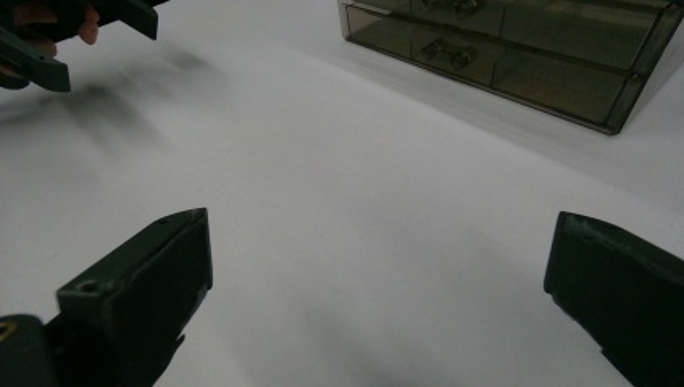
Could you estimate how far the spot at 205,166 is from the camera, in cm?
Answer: 24
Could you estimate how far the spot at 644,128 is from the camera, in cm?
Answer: 20
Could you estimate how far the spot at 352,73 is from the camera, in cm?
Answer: 29
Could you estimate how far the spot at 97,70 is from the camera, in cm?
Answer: 38
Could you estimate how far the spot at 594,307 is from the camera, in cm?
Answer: 7
